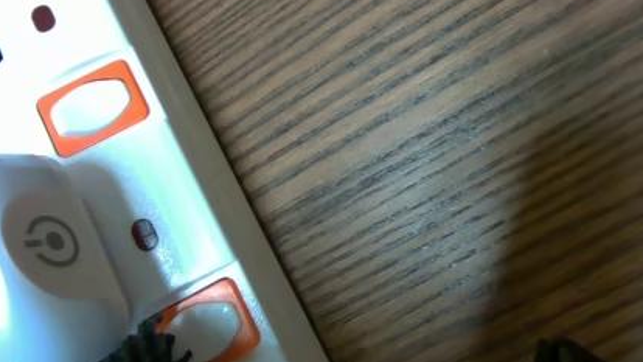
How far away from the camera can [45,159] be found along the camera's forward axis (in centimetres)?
9.9

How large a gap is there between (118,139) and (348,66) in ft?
0.175

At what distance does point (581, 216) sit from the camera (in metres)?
0.101

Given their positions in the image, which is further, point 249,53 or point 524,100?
point 249,53

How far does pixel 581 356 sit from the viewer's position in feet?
0.259

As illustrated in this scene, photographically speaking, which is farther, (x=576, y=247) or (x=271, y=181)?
(x=271, y=181)

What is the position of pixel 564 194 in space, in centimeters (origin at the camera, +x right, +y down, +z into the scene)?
(5.1, 0.3, 10.2)

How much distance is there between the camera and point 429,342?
11.2 cm

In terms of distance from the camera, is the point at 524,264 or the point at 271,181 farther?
the point at 271,181

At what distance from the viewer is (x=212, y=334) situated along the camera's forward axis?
104mm

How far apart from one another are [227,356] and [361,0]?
84 millimetres

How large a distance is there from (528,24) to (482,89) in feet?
0.055

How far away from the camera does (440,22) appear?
0.111 m

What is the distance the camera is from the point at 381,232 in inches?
4.55

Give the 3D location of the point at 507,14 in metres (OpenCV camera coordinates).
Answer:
(0.040, -0.036, 0.106)

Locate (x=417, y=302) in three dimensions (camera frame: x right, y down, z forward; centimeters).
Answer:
(2.2, 2.7, 11.3)

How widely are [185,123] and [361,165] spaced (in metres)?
0.042

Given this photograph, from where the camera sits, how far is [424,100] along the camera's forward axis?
0.368ft

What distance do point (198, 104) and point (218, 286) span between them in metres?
0.048

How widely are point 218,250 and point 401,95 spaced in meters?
0.053

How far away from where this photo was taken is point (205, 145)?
0.122m
